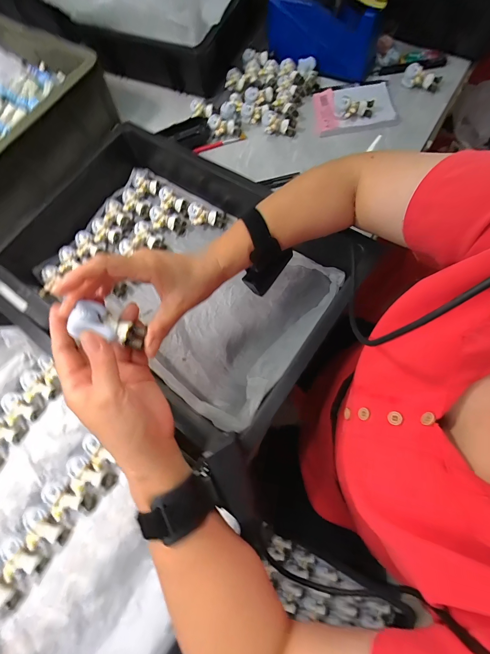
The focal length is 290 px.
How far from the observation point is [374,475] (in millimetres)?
239

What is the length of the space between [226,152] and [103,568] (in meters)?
0.62

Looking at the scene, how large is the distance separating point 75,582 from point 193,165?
0.54 meters

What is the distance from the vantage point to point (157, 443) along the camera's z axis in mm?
225

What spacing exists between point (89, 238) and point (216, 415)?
353 mm

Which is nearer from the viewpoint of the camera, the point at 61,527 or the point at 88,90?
the point at 61,527

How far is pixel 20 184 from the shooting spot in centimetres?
47.4

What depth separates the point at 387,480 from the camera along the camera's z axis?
229 millimetres

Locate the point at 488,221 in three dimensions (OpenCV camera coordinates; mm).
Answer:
(175, -76, 207)

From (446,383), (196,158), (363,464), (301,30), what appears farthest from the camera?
(301,30)

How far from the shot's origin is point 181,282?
271 millimetres

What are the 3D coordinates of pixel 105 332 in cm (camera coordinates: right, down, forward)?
(-11.3, 0.4, 23.4)

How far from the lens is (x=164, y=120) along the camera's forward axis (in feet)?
1.82

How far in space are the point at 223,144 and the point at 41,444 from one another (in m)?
0.56

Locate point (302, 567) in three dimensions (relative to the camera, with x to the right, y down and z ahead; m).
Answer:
(0.142, 0.595, 0.715)

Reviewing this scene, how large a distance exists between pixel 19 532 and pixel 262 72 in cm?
78.7

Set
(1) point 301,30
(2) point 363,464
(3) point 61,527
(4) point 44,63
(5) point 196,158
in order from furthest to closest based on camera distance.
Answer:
1. (4) point 44,63
2. (1) point 301,30
3. (5) point 196,158
4. (3) point 61,527
5. (2) point 363,464

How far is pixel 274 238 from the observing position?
0.33 meters

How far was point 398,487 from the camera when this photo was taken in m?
0.22

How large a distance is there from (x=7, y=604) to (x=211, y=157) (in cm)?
67.5

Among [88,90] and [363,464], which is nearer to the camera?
[363,464]

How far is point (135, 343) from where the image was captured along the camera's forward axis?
251mm
